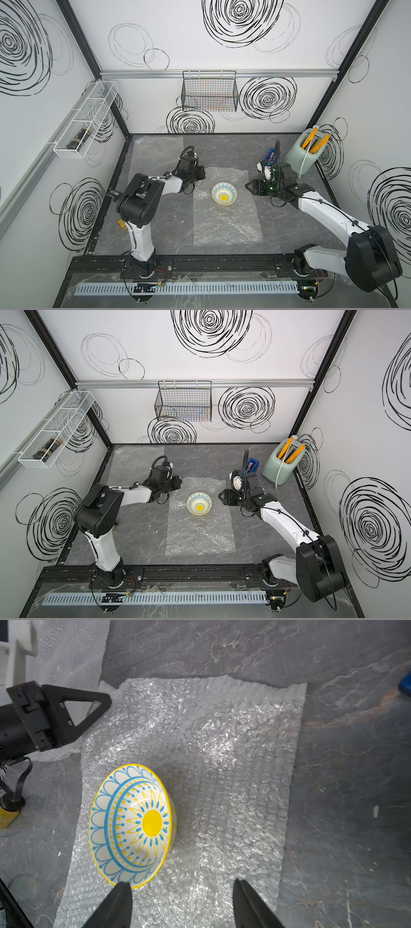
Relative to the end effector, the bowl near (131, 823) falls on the left.
